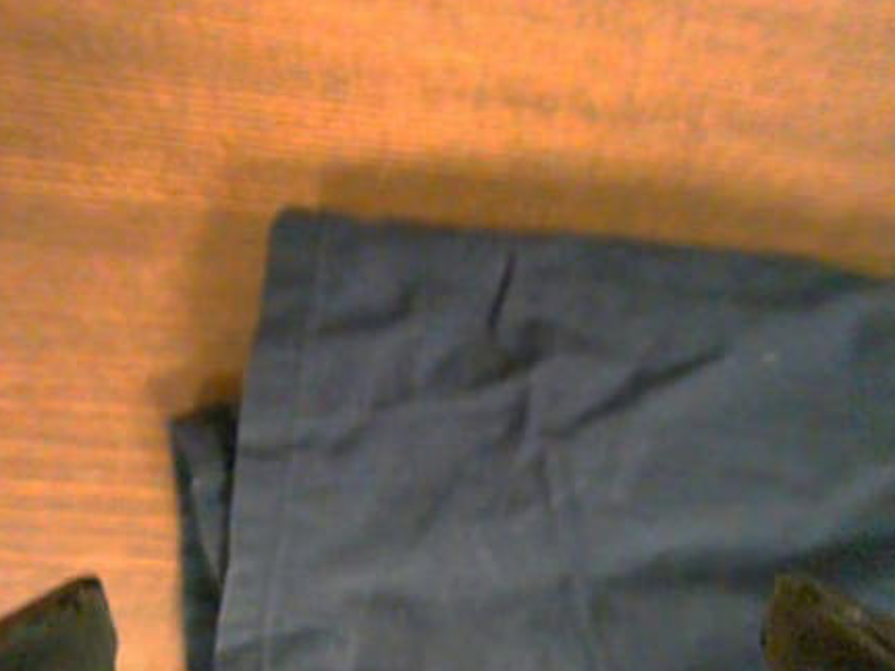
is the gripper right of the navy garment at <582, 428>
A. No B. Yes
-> A.
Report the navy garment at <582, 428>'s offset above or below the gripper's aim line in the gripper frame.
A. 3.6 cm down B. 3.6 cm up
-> A.
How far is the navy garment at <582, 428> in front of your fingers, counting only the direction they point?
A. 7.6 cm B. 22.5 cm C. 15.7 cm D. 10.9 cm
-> D.
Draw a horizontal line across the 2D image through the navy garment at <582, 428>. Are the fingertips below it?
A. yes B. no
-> A.
